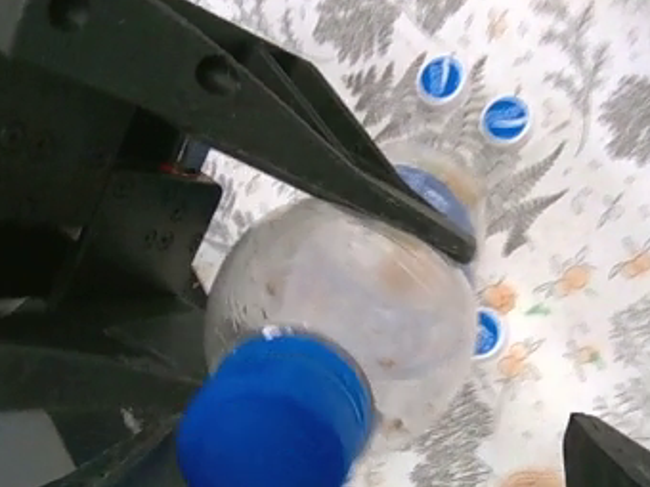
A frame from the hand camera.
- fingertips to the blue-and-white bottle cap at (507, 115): 31.3 cm
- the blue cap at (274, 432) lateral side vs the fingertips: Left
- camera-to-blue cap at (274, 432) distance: 12.1 cm
